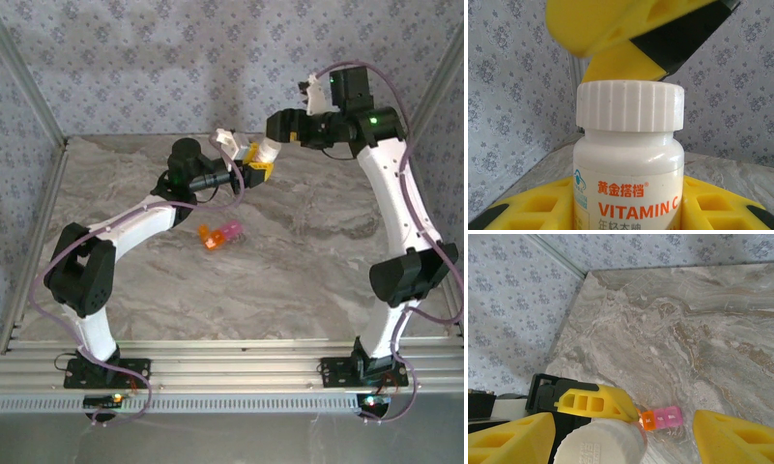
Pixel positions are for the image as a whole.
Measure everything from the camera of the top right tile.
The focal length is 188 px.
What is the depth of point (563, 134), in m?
0.690
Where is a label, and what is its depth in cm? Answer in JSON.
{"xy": [633, 203], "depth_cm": 5.6}
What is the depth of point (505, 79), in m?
0.443
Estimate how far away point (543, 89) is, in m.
0.567
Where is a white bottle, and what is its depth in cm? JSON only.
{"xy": [628, 177], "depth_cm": 5.5}
